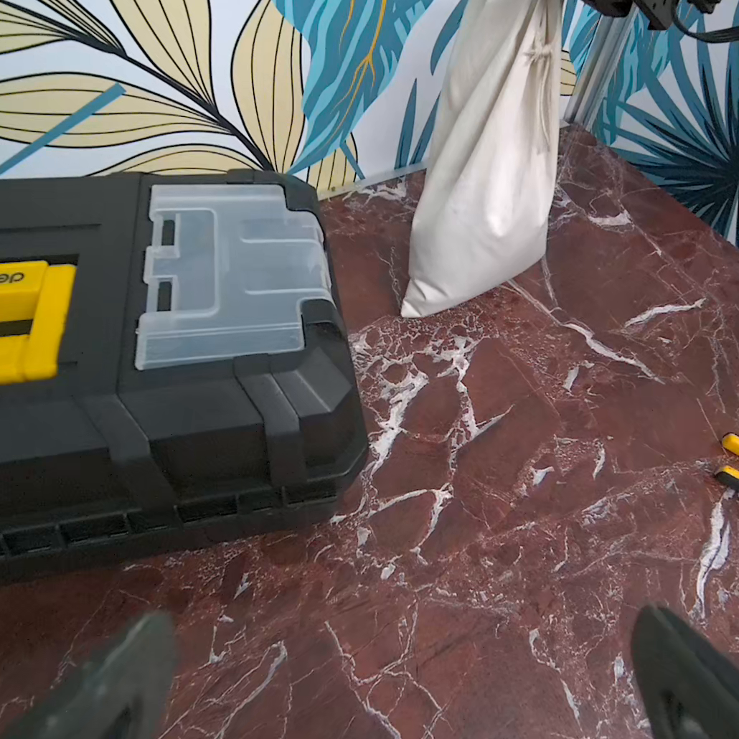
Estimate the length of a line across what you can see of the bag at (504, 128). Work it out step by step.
True size ≈ 10.0 cm
Edges: (436, 118), (556, 136)
Apparent size = √((556 - 436)² + (136 - 118)²) = 121 px
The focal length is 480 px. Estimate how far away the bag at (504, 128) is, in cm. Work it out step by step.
Distance = focal length × true size / apparent size = 480 × 10.0 / 121 = 39.7 cm
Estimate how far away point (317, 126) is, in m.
0.577
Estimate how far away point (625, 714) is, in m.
0.336
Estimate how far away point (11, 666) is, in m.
0.307
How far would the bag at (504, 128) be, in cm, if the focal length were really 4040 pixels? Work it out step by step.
Distance = focal length × true size / apparent size = 4040 × 10.0 / 121 = 333.9 cm
